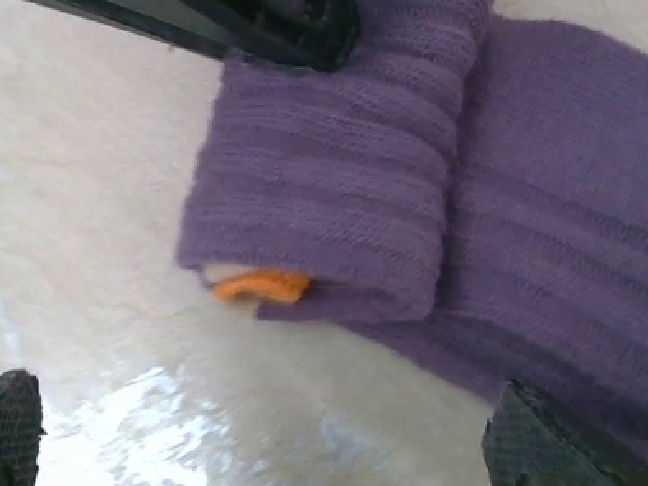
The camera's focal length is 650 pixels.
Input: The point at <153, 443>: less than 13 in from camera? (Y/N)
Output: Y.
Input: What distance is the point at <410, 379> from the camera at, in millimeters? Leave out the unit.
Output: 148
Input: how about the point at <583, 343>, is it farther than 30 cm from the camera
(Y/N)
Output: N.
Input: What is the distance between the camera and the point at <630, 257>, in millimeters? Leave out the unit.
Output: 145
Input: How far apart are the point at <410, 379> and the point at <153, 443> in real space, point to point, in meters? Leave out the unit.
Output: 0.061
